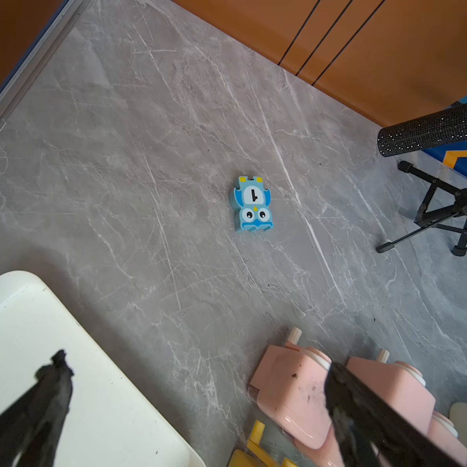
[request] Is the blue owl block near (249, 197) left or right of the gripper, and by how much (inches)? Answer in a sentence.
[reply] Relative to the jaws, the side-to-side position of the blue owl block near (249, 197) is 2.5in right.
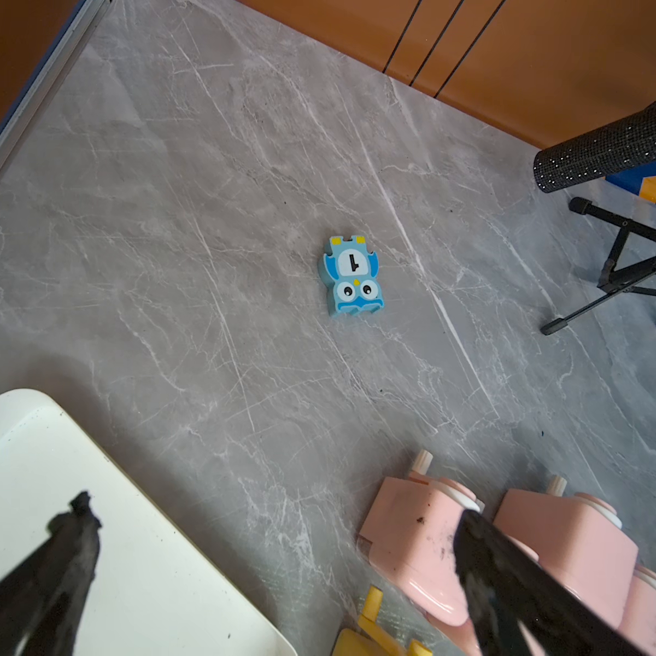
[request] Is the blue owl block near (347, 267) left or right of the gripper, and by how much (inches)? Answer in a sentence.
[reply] Relative to the jaws, the side-to-side position of the blue owl block near (347, 267) is 2.4in right.
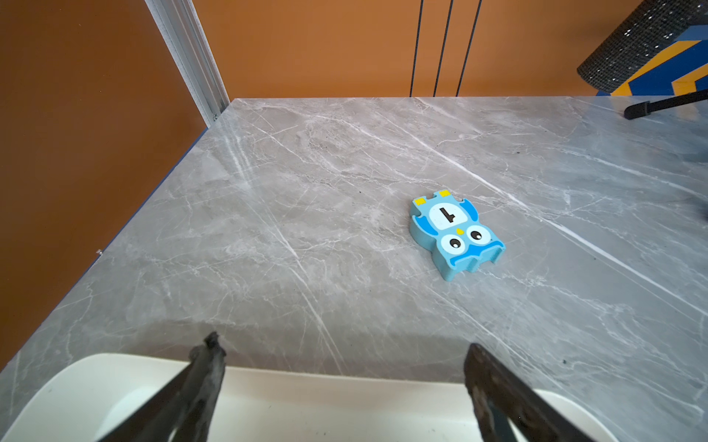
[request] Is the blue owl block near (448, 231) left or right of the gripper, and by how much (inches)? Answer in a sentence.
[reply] Relative to the jaws, the side-to-side position of the blue owl block near (448, 231) is 3.2in right.
